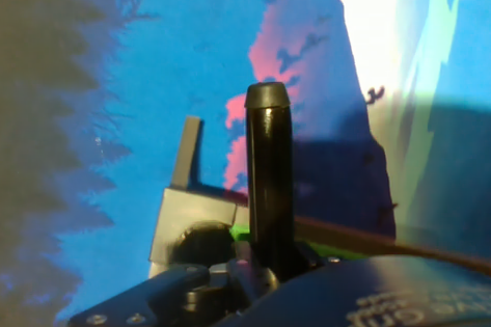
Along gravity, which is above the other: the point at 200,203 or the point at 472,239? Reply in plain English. Of the point at 200,203 and the point at 472,239, the point at 200,203 is higher.
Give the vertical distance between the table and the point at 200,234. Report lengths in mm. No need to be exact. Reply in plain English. The point at 200,234 is 71 millimetres above the table.
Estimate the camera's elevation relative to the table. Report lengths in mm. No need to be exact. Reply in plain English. The camera is 313 millimetres above the table.
